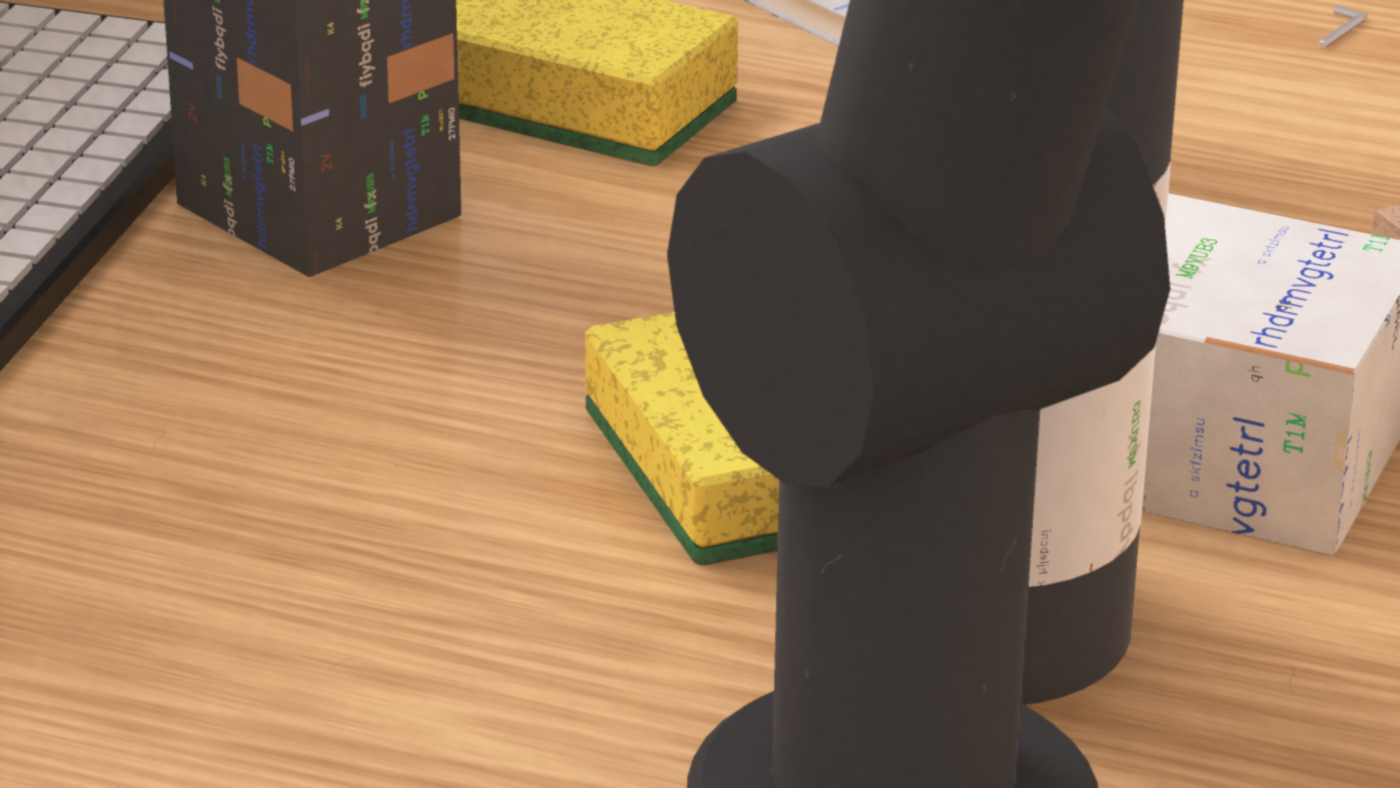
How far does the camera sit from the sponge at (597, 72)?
52.3 inches.
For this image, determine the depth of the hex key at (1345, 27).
56.8 inches.
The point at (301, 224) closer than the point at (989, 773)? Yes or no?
No.
